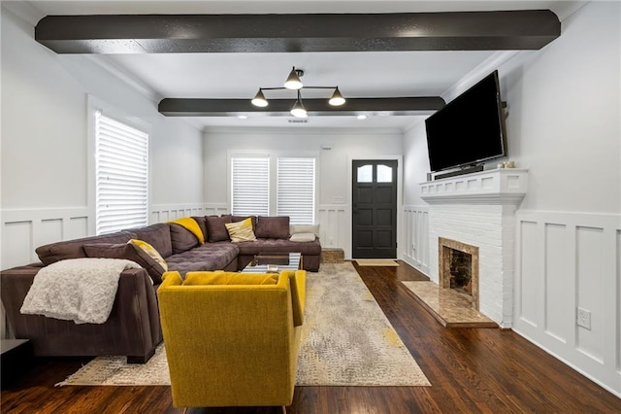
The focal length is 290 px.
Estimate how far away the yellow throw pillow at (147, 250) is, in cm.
261.5
